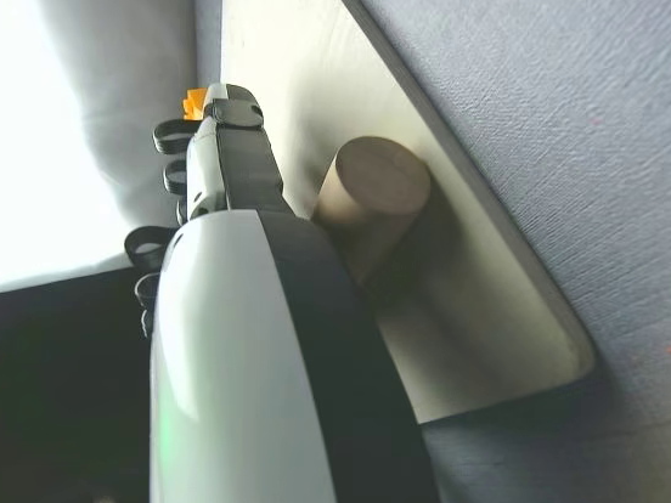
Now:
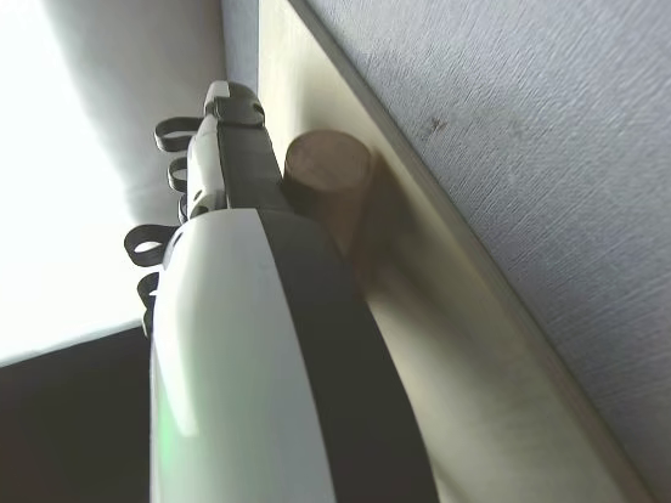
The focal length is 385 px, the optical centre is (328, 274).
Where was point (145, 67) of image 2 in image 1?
out of view
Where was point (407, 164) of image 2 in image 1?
[355, 14]
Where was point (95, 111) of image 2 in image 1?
[54, 18]
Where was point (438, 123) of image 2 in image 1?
out of view
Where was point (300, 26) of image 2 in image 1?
out of view
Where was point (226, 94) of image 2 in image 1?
on the gripper
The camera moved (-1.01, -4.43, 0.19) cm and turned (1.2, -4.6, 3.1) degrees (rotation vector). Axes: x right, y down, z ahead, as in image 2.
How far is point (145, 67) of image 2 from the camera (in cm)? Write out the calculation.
Same point in image 1: out of view, so can't triangulate
Depth ≈ 26.0 cm
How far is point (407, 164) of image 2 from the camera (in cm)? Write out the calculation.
Same point in image 1: (355, 14)
Lens distortion: too large to triangulate
Depth ≈ 11.2 cm
